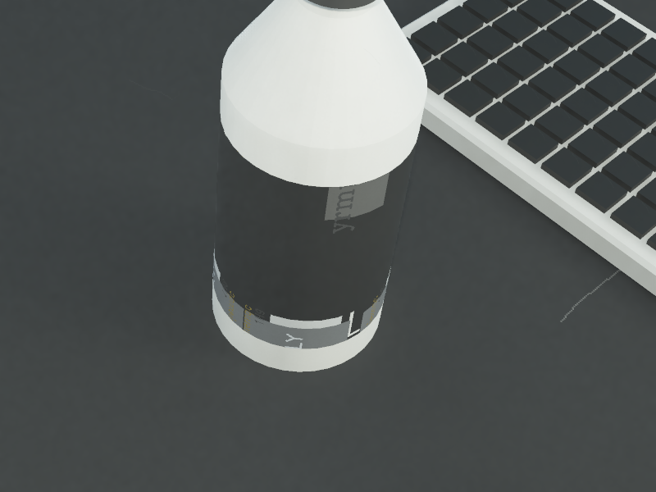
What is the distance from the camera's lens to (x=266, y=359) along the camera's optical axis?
1.565 feet

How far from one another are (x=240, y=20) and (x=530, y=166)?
166 millimetres

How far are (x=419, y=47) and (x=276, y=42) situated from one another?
211mm

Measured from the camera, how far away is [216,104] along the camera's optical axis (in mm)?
572

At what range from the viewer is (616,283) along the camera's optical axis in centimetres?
52.5

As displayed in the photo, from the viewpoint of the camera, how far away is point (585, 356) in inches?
19.60

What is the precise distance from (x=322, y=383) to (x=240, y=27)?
21.0cm

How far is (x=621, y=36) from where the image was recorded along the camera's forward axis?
1.987 ft

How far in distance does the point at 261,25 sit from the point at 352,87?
0.036 metres

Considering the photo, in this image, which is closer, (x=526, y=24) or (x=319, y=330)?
(x=319, y=330)

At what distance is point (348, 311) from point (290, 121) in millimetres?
96

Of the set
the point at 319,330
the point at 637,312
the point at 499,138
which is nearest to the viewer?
the point at 319,330

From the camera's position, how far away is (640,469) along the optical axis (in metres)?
0.466

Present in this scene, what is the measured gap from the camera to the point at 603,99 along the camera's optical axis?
0.576m

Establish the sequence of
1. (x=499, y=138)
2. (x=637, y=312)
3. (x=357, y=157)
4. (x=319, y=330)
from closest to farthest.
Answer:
(x=357, y=157), (x=319, y=330), (x=637, y=312), (x=499, y=138)

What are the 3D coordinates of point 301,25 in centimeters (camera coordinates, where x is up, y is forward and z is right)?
(6.7, 37.9, -0.8)

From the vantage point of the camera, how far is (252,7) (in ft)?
2.033

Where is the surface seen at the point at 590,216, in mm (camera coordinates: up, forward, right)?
(13, 529, 111)

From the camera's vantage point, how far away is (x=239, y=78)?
1.301ft

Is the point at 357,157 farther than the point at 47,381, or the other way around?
the point at 47,381

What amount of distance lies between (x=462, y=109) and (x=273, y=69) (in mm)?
193

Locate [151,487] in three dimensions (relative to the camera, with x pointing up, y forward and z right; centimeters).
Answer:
(-8.5, 44.1, -6.2)

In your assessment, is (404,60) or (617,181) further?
(617,181)
